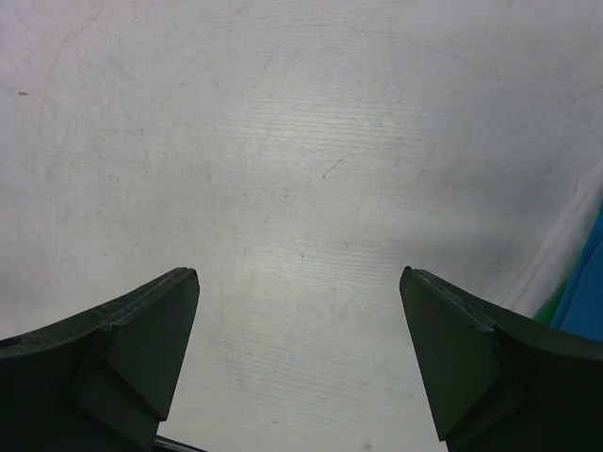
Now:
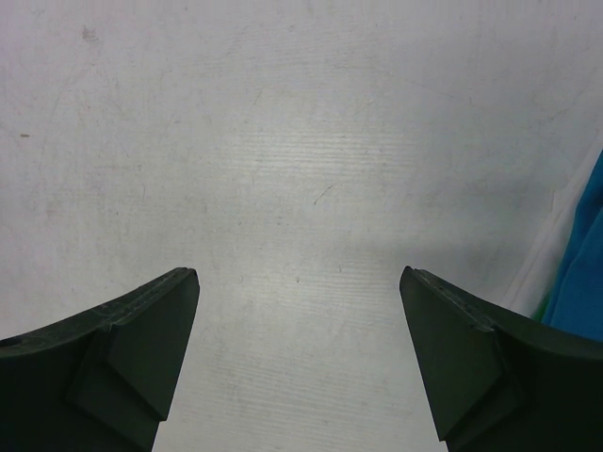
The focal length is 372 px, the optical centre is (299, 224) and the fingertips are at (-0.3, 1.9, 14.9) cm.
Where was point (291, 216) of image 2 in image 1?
[298, 188]
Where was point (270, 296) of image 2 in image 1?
[274, 270]
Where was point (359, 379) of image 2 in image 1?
[360, 358]
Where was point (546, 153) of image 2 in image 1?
[575, 133]
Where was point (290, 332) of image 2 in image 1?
[292, 308]
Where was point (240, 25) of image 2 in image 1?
out of view
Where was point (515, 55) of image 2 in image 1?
[551, 23]
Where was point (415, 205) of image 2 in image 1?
[430, 183]
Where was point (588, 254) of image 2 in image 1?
out of view
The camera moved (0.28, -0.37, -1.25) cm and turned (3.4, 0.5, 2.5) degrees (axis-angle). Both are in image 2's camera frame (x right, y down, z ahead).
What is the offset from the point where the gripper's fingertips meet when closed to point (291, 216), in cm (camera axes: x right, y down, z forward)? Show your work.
In image 1: (298, 188)
Lens distortion: small
Corrected for the turn = (298, 188) rotated by (-3.4, -0.5, -2.5) degrees = (294, 210)
Shift in y = 210 − 216 = -6 px, too small to triangulate
Depth ≈ 31.7 cm
Right of the camera = (x − centre x) × depth / focal length = (291 − 299) × 31.7 / 372 = -0.7 cm
Down from the camera = (y − centre y) × depth / focal length = (216 − 224) × 31.7 / 372 = -0.7 cm
Offset = (right, down, depth) − fingertips = (-0.7, -0.7, 31.7) − (-0.3, 1.9, 14.9) = (-0.4, -2.6, 16.8) cm
Between the fingers? no
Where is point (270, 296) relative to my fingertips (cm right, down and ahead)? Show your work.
In image 1: (274, 270)
Lens distortion: small
Corrected for the turn = (274, 270) rotated by (-3.4, -0.5, -2.5) degrees = (273, 294)
Shift in x = 273 − 270 = 3 px, too small to triangulate
Depth ≈ 33.0 cm
Right of the camera = (x − centre x) × depth / focal length = (270 − 299) × 33.0 / 372 = -2.6 cm
Down from the camera = (y − centre y) × depth / focal length = (296 − 224) × 33.0 / 372 = 6.4 cm
Offset = (right, down, depth) − fingertips = (-2.6, 6.4, 33.0) − (-0.3, 1.9, 14.9) = (-2.3, 4.5, 18.1) cm
Between the fingers? no
